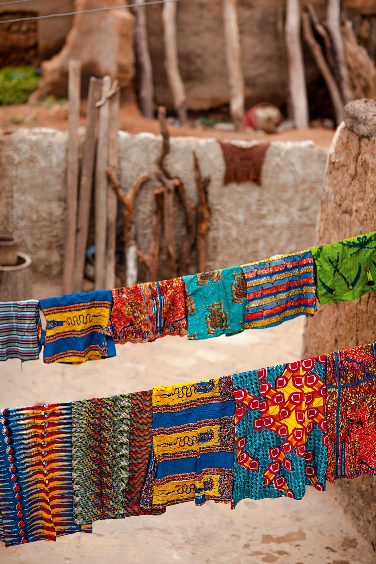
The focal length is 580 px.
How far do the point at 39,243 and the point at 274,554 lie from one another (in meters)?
4.74

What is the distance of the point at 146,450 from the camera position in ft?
9.23

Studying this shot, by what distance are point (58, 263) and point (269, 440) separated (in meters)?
4.82

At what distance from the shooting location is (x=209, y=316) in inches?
118

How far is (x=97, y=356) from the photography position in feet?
9.61

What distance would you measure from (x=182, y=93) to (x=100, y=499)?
22.3 feet

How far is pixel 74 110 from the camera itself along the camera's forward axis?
6.61 m

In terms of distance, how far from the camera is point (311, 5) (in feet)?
29.1

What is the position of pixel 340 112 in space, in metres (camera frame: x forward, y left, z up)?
(8.75, -2.31, 2.57)

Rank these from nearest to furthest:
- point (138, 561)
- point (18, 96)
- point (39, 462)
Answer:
point (39, 462), point (138, 561), point (18, 96)

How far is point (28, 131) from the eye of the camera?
6797 mm

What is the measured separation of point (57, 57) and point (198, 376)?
16.6ft

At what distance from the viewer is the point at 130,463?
2.81m

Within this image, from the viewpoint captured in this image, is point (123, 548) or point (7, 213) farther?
point (7, 213)

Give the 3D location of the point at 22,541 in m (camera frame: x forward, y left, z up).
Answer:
(2.77, 0.79, -1.25)

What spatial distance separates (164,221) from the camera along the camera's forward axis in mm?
6859

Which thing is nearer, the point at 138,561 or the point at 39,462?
the point at 39,462

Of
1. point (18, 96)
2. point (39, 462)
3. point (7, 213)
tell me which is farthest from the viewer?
point (18, 96)

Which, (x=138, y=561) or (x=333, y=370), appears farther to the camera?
(x=138, y=561)

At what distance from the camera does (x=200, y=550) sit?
3.52 metres

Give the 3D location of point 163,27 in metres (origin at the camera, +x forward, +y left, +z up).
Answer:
(8.82, 0.38, 3.90)

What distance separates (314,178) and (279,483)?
4671mm

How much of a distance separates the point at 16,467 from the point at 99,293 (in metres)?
0.90
